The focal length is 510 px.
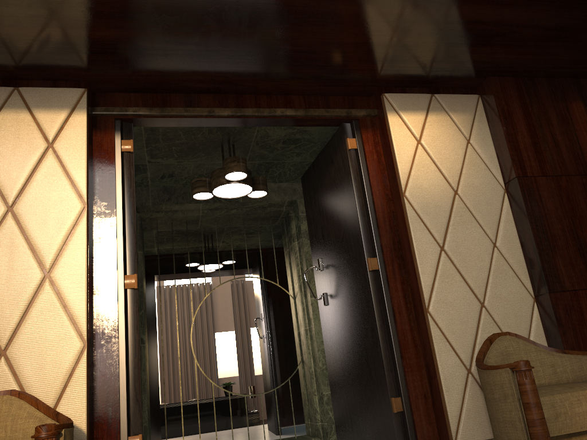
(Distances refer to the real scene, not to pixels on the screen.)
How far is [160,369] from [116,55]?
244 cm

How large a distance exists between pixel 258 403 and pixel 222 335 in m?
0.58

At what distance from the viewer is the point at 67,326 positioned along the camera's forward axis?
6.62 feet

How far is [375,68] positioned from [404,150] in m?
0.45

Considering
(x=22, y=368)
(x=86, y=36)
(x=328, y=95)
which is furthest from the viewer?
(x=328, y=95)

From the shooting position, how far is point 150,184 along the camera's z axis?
3905mm

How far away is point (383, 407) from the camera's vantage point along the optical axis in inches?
96.3

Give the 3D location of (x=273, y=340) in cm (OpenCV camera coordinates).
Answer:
(-16, 97, 409)

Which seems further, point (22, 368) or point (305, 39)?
point (305, 39)

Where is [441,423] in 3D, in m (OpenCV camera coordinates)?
(0.67, 0.92, 2.30)

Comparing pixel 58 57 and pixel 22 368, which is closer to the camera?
pixel 22 368

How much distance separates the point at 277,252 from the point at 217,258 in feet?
1.66

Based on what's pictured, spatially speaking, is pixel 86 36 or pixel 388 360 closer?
pixel 86 36

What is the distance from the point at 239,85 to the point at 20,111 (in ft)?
3.35

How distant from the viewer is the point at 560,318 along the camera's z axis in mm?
2422

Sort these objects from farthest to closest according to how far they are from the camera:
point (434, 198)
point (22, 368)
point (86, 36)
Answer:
point (434, 198)
point (86, 36)
point (22, 368)

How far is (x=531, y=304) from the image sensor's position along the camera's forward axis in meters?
2.52

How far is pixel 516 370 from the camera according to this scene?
186cm

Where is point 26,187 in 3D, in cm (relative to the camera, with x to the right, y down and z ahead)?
(-114, -14, 217)

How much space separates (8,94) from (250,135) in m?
1.46

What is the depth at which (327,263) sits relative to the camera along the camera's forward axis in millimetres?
3084

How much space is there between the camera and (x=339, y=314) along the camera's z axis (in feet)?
9.60

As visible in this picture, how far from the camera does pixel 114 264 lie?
89.2 inches
